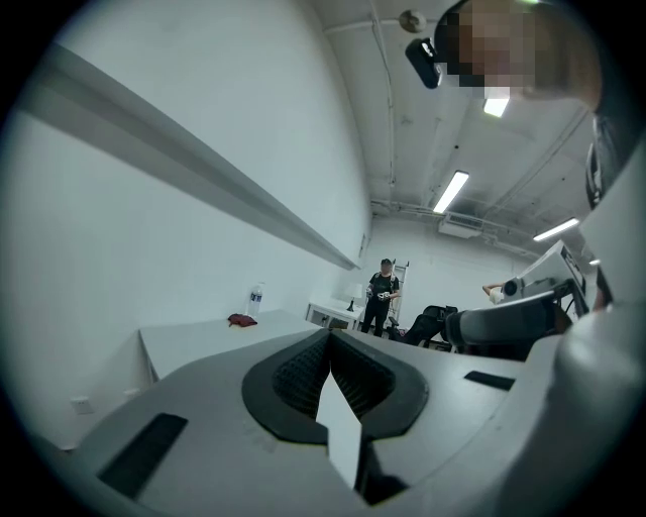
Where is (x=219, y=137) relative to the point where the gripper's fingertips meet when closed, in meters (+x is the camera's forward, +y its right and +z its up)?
(0.262, -0.356, 0.455)

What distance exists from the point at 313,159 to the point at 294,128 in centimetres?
26.0

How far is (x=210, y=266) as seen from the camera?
614 mm

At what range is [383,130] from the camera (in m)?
1.508

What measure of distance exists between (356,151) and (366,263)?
257.6 cm

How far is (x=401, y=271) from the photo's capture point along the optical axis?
334.2 cm

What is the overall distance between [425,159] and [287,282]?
2573 millimetres

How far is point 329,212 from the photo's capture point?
1327mm

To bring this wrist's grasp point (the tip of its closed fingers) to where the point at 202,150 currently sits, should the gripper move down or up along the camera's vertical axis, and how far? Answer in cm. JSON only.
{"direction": "up", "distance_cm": 42.2}

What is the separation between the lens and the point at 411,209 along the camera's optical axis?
3078 mm

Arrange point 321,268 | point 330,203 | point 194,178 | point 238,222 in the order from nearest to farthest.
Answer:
1. point 194,178
2. point 238,222
3. point 330,203
4. point 321,268

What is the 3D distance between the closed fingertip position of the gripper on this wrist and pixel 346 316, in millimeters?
1546

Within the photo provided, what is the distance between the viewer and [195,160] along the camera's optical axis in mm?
421

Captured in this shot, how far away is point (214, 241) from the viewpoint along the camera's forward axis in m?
0.610

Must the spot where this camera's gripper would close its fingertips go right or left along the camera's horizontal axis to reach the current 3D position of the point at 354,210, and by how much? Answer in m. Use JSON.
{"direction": "right", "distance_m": 0.434}

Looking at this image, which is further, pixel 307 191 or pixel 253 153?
pixel 307 191

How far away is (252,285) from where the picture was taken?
89.2cm

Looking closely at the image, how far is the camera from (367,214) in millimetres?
3152

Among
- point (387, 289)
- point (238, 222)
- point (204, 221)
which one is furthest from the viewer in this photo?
point (387, 289)

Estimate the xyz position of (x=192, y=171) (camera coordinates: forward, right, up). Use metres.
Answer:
(0.430, -0.503, 0.332)

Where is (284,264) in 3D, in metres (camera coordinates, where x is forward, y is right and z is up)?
(1.139, -0.301, -0.050)

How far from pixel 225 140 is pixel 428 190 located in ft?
10.474

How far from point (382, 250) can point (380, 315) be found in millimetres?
1862

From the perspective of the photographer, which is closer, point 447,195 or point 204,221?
point 204,221

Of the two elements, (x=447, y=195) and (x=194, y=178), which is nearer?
(x=194, y=178)

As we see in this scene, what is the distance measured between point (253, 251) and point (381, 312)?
208.3 centimetres

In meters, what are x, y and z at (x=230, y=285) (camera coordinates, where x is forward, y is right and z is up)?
(0.743, -0.502, -0.150)
